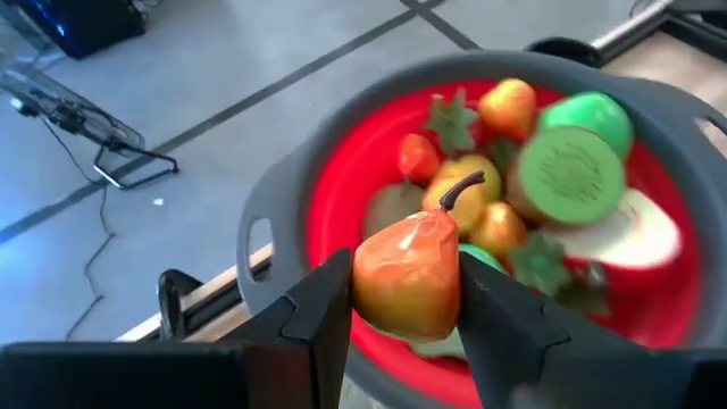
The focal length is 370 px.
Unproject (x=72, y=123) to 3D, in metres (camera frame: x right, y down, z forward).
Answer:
(-1.090, -0.312, 1.348)

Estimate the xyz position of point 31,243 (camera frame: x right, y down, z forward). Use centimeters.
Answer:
(-143.8, 15.6, 156.2)

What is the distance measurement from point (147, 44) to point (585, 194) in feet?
8.705

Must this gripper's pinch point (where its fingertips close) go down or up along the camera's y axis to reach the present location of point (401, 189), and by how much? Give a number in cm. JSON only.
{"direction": "up", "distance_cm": 3.0}

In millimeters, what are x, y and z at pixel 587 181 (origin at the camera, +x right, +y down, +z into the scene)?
(101, -12, 166)

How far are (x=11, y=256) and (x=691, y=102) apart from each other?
216.4cm

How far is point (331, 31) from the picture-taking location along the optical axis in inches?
80.04

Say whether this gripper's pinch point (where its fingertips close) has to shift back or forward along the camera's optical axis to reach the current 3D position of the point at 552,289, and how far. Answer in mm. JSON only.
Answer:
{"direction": "forward", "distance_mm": 53}

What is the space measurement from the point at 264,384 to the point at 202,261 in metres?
1.514

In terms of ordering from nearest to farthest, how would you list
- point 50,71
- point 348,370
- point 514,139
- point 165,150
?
point 348,370 → point 514,139 → point 165,150 → point 50,71

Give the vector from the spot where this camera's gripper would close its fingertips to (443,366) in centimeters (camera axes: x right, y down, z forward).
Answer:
(2.4, 5.1, 5.1)

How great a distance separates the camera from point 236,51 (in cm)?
204.4

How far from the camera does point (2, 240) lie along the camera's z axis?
1588 millimetres

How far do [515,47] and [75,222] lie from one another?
2.176 metres

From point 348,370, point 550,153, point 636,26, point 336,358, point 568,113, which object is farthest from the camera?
point 636,26

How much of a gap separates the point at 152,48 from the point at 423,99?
249.3 cm

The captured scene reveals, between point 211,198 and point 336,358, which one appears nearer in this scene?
point 336,358

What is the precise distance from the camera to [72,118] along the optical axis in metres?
1.364

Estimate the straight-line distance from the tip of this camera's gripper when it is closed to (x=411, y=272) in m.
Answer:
0.028

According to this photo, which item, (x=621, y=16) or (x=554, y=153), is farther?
(x=621, y=16)

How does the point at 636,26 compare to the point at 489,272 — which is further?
the point at 636,26

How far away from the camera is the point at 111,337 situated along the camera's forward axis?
1.308 m

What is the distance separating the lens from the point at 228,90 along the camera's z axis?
189.1 cm

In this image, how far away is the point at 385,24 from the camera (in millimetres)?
1993

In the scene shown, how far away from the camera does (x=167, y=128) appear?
180.0cm

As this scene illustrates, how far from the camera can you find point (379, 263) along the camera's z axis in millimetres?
85
